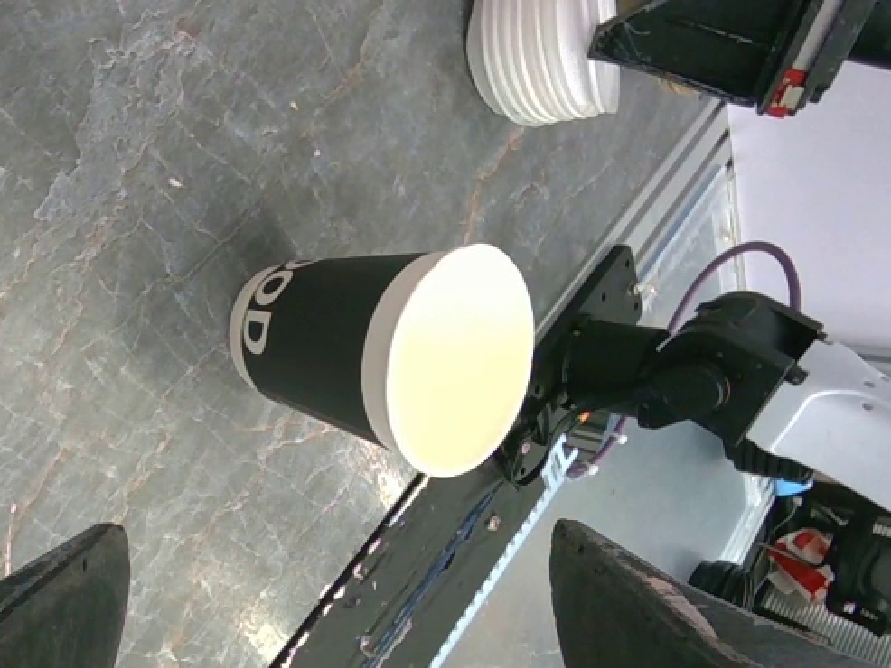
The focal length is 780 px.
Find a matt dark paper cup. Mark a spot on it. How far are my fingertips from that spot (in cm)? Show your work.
Where the fingertips would meet: pixel (335, 533), depth ≈ 14.9 cm
Matt dark paper cup: pixel (382, 342), depth ≈ 26.6 cm
Forward = object depth - fingertip depth = 26.6 - 14.9 = 11.7 cm
Right of the fingertips ≈ 1.4 cm
Down from the fingertips ≈ -5.1 cm
Total distance = sqrt(forward^2 + right^2 + down^2) = sqrt(11.7^2 + 1.4^2 + (-5.1)^2) = 12.8 cm
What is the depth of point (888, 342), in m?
0.75
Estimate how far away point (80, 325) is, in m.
0.30
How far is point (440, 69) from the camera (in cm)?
41.1
